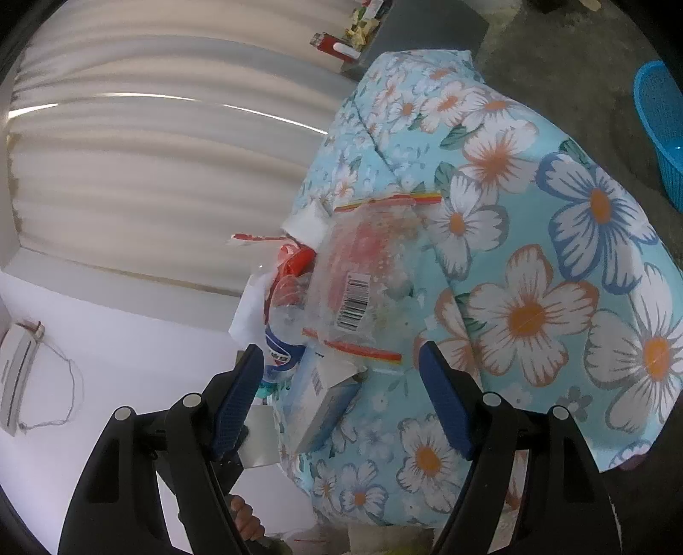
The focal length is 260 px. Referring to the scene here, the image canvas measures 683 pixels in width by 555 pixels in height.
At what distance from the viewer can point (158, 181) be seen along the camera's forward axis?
1.000 meters

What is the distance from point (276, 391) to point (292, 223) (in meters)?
0.302

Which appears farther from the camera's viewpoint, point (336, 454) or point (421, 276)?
point (336, 454)

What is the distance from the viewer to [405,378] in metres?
0.169

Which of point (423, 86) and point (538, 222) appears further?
point (423, 86)

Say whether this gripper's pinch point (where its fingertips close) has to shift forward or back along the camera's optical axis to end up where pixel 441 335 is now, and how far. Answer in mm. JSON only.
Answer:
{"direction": "forward", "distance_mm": 21}

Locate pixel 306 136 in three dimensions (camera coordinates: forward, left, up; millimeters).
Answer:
(1014, 141, 633)

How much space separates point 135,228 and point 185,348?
76.2 cm

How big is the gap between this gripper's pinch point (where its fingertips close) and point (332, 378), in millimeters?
87

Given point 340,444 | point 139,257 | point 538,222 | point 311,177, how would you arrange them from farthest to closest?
point 139,257 → point 311,177 → point 340,444 → point 538,222

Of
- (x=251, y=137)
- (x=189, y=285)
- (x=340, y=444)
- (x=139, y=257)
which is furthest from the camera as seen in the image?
(x=189, y=285)

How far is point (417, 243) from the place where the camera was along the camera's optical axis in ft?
0.610

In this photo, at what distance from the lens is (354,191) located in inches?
11.71

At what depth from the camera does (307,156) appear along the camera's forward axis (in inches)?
42.49

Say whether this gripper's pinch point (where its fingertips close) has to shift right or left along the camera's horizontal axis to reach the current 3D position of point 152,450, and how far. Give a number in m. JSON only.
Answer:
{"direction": "left", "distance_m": 0.064}

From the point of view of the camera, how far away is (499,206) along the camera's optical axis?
0.128m

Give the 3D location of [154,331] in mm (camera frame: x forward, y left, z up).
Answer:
(1222, 1058, -276)

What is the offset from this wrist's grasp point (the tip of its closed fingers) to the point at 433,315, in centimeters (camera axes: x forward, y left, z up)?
(3.0, -5.9, 1.6)

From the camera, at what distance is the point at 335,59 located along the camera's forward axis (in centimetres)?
82.7

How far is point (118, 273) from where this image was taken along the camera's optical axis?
3.935 feet

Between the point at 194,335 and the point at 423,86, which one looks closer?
the point at 423,86

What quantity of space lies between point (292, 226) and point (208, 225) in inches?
42.59

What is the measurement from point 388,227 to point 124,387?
80.38 inches

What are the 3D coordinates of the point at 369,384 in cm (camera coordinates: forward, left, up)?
(20.4, -2.5, -8.3)

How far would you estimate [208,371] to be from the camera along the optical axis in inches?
59.58

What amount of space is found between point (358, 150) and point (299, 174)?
962mm

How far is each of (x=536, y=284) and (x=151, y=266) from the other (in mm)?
1678
